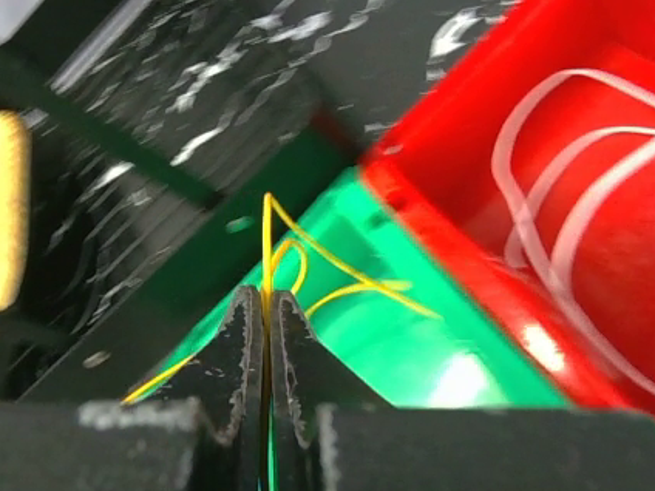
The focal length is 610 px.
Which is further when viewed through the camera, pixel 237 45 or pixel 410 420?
pixel 237 45

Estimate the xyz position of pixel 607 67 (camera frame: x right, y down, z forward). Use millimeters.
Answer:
(112, -72, 250)

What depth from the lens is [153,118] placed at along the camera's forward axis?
0.390m

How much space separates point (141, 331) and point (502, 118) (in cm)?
18.4

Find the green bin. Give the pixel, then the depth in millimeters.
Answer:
(430,363), 253 millimeters

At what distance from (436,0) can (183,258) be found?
18.2cm

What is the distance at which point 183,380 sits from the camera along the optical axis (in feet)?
0.286

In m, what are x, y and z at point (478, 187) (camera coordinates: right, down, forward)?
(0.064, -0.025, 0.266)

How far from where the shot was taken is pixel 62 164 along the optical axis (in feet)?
1.394

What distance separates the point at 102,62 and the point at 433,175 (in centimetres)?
30.1

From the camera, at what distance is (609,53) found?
0.249 meters

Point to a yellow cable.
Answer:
[268,240]

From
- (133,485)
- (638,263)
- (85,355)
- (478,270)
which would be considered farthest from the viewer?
(85,355)

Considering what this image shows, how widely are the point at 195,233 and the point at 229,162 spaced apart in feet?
0.349

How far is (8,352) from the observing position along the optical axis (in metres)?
0.253

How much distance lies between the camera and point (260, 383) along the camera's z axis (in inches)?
3.47

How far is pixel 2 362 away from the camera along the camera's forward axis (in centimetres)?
25.6

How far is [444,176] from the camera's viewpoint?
0.855 ft

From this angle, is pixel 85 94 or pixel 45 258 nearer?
pixel 45 258
